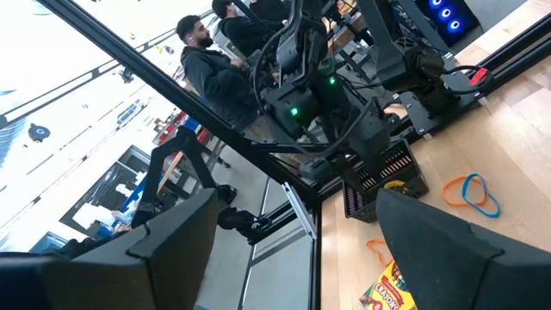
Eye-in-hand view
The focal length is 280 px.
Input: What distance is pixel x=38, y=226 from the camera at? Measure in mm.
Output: Around 3110 mm.
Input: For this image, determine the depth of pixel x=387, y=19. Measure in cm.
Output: Depth: 48.2 cm.
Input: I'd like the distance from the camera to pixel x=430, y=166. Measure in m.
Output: Looks like 0.511 m.
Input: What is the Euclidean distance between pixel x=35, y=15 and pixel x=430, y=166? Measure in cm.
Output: 388.9 cm
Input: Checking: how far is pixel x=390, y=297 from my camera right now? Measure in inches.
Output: The depth is 15.9 in.
